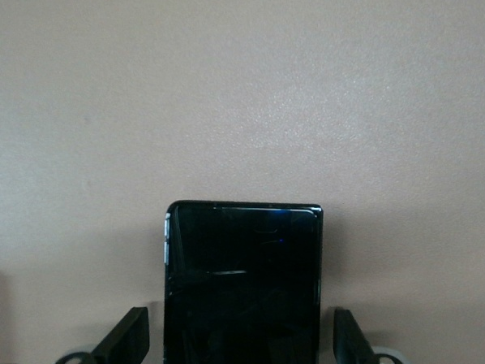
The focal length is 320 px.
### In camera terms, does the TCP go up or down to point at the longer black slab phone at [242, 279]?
up

